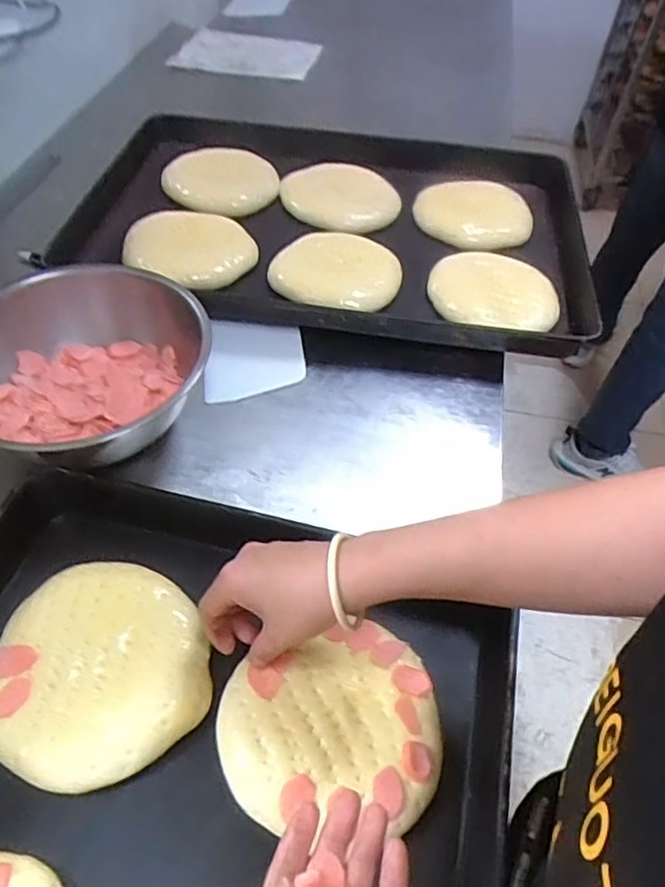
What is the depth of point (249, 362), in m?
0.660
